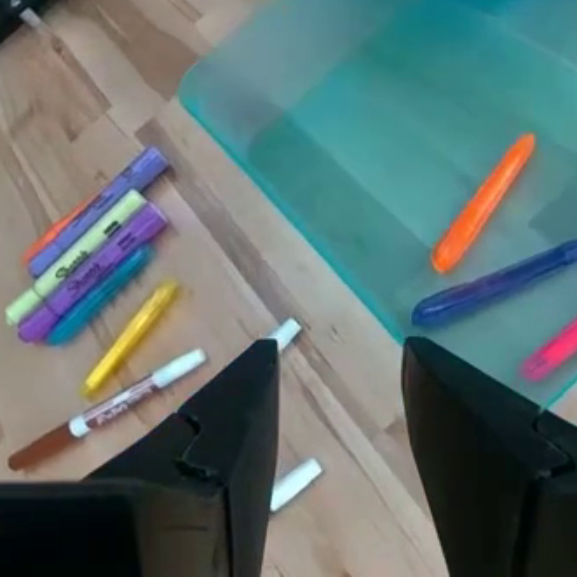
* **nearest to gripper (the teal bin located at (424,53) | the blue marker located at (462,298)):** blue marker
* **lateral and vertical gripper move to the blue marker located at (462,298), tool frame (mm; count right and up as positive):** (72, -57)
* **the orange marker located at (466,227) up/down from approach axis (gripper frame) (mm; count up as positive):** -28
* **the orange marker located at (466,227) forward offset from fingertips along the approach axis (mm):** 180
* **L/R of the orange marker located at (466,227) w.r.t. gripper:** right
